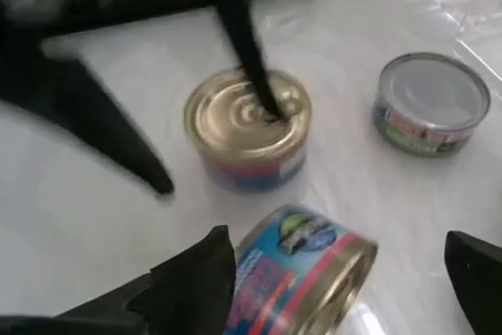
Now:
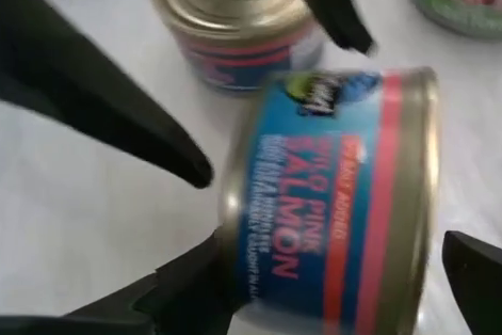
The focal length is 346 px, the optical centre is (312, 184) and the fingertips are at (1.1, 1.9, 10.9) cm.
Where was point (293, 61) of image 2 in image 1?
[281, 173]
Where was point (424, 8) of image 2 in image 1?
[382, 131]
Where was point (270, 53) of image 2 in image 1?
[265, 169]
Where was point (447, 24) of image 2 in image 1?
[397, 143]
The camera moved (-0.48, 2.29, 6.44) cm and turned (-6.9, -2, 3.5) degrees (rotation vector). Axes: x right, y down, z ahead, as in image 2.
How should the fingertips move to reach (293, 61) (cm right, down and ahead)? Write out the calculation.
Same point in image 1: (281, 173)
Lens distortion: small
With the camera's turn undone = (281, 173) rotated by (6.9, 2, -3.5) degrees = (291, 133)
Disparity in y = 133 - 61 = 72 px
Pixels from centre = 133 - 184 = -51 px
Depth = (focal length * move down - pixels from centre * move ahead) / disparity = (346 * 2.29 - (-51) * 6.44) / 72 = (792.34 - (-328.44)) / 72 = 1120.78 / 72 = 15.6 cm
Right of the camera = (x - centre x) * depth / focal length = (293 - 312) * 15.6 / 346 = -0.9 cm
Down from the camera = (y - centre y) * depth / focal length = (61 - 184) * 15.6 / 346 = -5.5 cm
From the fingertips = (right, down, depth) - fingertips = (-0.9, -5.5, 15.6) - (1.1, 1.9, 10.9) = (-2.0, -7.4, 4.7) cm
Between the fingers? no
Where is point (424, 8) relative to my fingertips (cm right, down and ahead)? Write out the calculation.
Same point in image 1: (382, 131)
Lens distortion: small
With the camera's turn undone = (382, 131) rotated by (6.9, 2, -3.5) degrees = (392, 82)
Disparity in y = 82 - 8 = 74 px
Pixels from centre = 82 - 184 = -102 px
Depth = (focal length * move down - pixels from centre * move ahead) / disparity = (346 * 2.29 - (-102) * 6.44) / 74 = (792.34 - (-656.88)) / 74 = 1449.22 / 74 = 19.6 cm
Right of the camera = (x - centre x) * depth / focal length = (424 - 312) * 19.6 / 346 = 6.3 cm
Down from the camera = (y - centre y) * depth / focal length = (8 - 184) * 19.6 / 346 = -10.0 cm
From the fingertips = (right, down, depth) - fingertips = (6.3, -10.0, 19.6) - (1.1, 1.9, 10.9) = (5.2, -11.9, 8.7) cm
Between the fingers? no
